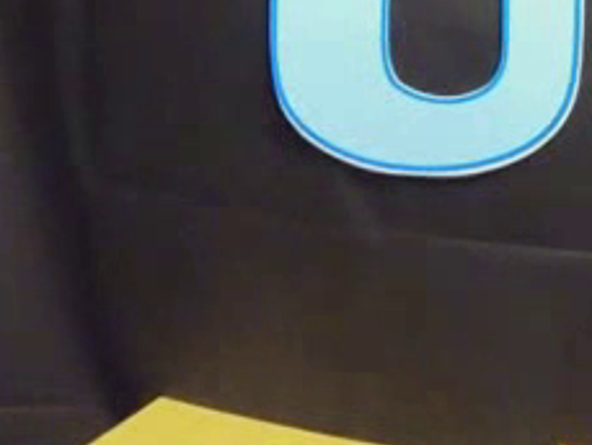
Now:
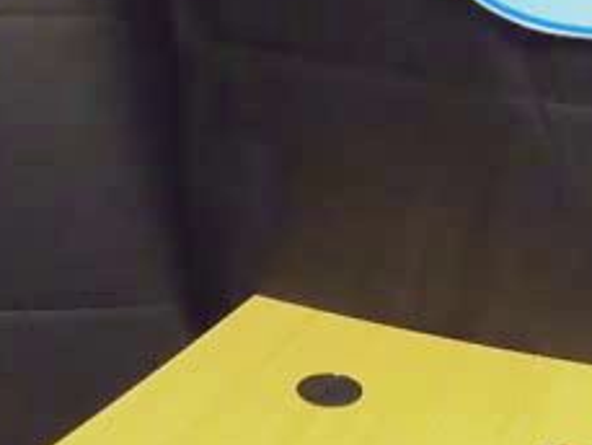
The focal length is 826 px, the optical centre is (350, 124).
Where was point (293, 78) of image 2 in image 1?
[174, 209]
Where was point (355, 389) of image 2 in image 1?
out of view
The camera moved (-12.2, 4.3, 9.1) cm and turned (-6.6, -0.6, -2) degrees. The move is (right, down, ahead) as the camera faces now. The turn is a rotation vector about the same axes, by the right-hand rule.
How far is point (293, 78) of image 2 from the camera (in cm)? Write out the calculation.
Match in image 1: (174, 209)
Lens distortion: too large to triangulate
Depth ≈ 75.1 cm
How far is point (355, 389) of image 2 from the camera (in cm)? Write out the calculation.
Match in image 1: out of view, so can't triangulate
Depth ≈ 64.8 cm
